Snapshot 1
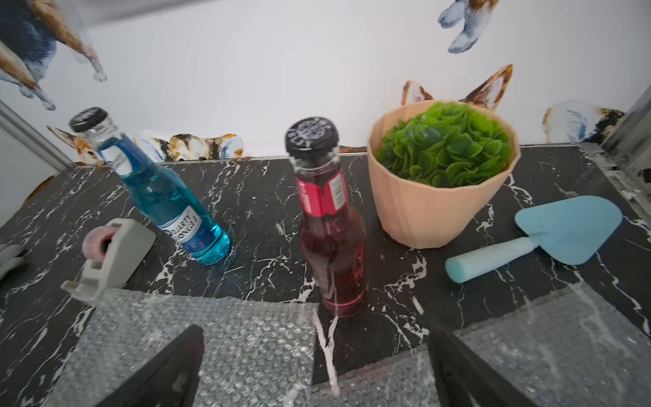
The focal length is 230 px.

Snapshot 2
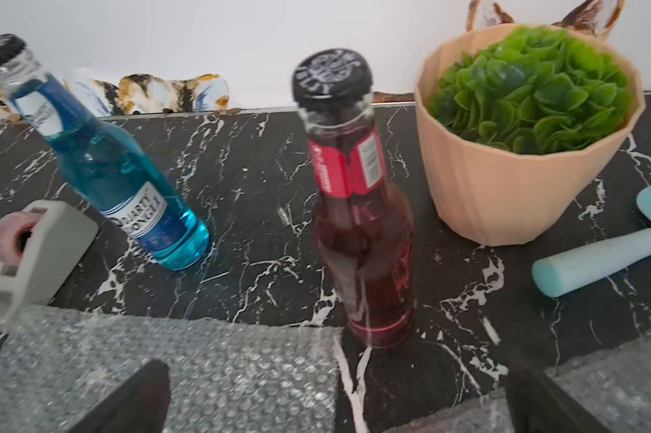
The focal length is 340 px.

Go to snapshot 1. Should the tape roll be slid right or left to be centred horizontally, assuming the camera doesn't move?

Right.

